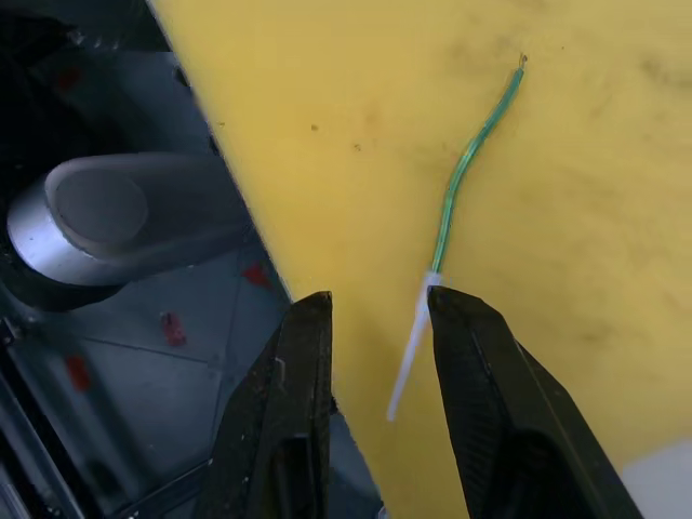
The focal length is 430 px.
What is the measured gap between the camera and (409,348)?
124 millimetres

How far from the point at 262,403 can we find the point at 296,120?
0.304 ft

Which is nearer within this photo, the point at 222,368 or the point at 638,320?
the point at 638,320

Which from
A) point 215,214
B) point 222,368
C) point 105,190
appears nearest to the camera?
point 105,190

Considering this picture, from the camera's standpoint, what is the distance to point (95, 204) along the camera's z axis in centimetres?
27.8

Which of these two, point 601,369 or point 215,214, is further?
point 215,214

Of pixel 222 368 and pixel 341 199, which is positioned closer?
pixel 341 199

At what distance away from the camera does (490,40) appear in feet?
0.415

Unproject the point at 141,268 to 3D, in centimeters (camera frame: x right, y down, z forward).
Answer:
(-15.5, 0.8, 31.1)

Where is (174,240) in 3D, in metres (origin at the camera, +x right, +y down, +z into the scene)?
(-0.132, -0.013, 0.319)

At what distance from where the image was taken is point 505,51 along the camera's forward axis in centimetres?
12.6

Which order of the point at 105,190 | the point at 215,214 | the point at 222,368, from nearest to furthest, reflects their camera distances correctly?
the point at 105,190 < the point at 215,214 < the point at 222,368

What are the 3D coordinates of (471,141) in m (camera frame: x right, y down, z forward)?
(0.037, -0.035, 0.126)

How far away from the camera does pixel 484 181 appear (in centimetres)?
12.6

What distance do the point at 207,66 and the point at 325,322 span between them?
0.098 meters

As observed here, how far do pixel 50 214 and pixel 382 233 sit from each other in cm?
23.6

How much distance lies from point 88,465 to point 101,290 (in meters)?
0.989

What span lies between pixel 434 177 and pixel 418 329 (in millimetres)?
46

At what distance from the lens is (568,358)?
124 millimetres

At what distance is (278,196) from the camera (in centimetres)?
13.1

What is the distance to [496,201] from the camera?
0.125m

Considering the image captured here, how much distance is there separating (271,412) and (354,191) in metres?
0.080

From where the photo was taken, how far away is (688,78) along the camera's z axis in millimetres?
123
